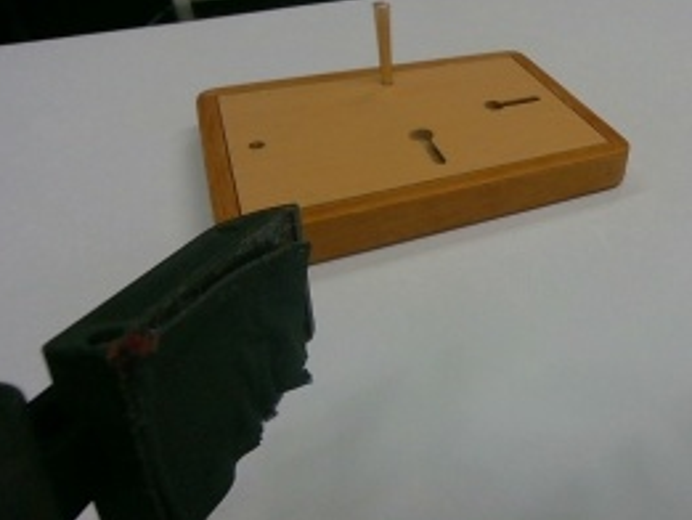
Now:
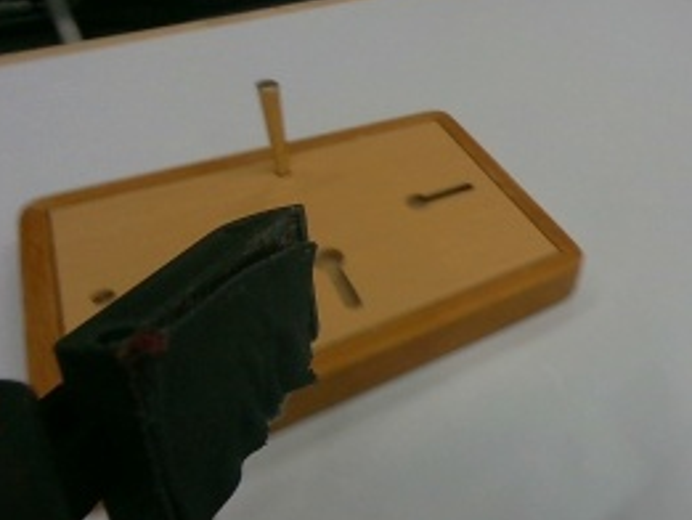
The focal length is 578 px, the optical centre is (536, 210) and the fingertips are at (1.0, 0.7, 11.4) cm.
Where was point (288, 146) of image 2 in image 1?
[392, 67]
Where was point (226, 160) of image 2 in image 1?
[345, 73]
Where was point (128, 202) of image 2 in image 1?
[272, 94]
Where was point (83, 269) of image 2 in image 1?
[242, 130]
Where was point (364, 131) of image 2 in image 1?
[453, 60]
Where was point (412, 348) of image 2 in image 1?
[484, 197]
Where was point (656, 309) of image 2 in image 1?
out of view
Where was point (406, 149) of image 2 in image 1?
[486, 73]
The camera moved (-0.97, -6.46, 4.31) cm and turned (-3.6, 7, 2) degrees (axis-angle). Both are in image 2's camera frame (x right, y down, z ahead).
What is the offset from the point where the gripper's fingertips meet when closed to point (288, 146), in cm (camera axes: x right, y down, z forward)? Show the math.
Match in image 1: (392, 67)
Lens distortion: small
With the camera's turn undone = (392, 67) rotated by (3.6, -7, -2) degrees = (305, 28)
Parallax in y = 28 - 146 = -118 px
Pixels from centre = 28 - 210 = -182 px
Depth = (focal length × move down - pixels from centre × move ahead) / parallax = (578 × (-6.46) - (-182) × 4.31) / (-118) = (-3733.88 - (-784.42)) / (-118) = -2949.46 / (-118) = 25.0 cm
Right of the camera = (x - centre x) × depth / focal length = (288 - 536) × 25.0 / 578 = -10.7 cm
Down from the camera = (y - centre y) × depth / focal length = (146 - 210) × 25.0 / 578 = -2.8 cm
From the fingertips = (right, down, depth) - fingertips = (-10.7, -2.8, 25.0) - (1.0, 0.7, 11.4) = (-11.7, -3.5, 13.6) cm
Is that point where the fingertips would close? no
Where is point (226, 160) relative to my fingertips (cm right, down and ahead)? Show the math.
Match in image 1: (345, 73)
Lens distortion: small
With the camera's turn undone = (345, 73) rotated by (3.6, -7, -2) degrees = (253, 34)
Parallax in y = 34 - 160 = -126 px
Pixels from centre = 34 - 210 = -176 px
Depth = (focal length × move down - pixels from centre × move ahead) / parallax = (578 × (-6.46) - (-176) × 4.31) / (-126) = (-3733.88 - (-758.56)) / (-126) = -2975.32 / (-126) = 23.6 cm
Right of the camera = (x - centre x) × depth / focal length = (226 - 536) × 23.6 / 578 = -12.7 cm
Down from the camera = (y - centre y) × depth / focal length = (160 - 210) × 23.6 / 578 = -2.0 cm
From the fingertips = (right, down, depth) - fingertips = (-12.7, -2.0, 23.6) - (1.0, 0.7, 11.4) = (-13.7, -2.7, 12.2) cm
Is that point where the fingertips would close? no
